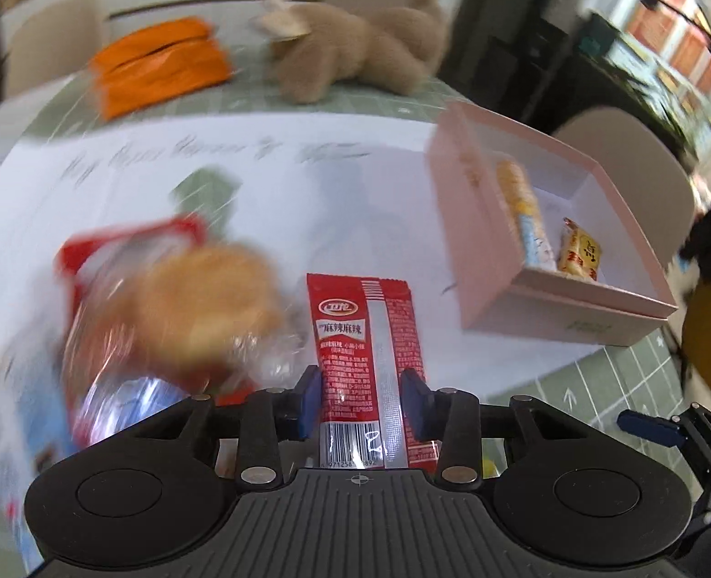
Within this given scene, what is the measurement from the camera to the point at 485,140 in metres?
0.286

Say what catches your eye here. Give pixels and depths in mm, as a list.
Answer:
- red spicy-strip packet (357,339): 157 mm
- pink box (563,307): 172 mm
- yellow packet (581,255): 247 mm
- blurred bread packet (184,303): 132 mm
- long orange snack (523,212): 237 mm

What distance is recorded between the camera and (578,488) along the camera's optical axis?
48 millimetres

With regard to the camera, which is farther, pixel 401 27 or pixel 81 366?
pixel 401 27

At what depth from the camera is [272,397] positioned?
9.6cm

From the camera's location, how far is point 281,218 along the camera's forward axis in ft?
0.735

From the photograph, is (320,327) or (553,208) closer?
(320,327)

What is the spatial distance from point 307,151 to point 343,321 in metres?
0.177

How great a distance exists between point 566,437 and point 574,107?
2285 mm

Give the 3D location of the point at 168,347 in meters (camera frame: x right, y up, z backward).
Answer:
(-0.078, -0.024, -0.126)

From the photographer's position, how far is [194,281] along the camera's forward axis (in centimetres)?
13.8

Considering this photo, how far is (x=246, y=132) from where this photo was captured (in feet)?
0.898

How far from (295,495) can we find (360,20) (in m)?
0.444

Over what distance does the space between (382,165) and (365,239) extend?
94 mm

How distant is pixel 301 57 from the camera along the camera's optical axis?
293 mm

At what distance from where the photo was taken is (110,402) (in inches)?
4.51

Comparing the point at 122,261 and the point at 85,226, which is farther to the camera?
the point at 85,226

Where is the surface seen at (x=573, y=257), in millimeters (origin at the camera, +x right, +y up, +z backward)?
(182, 26, -242)
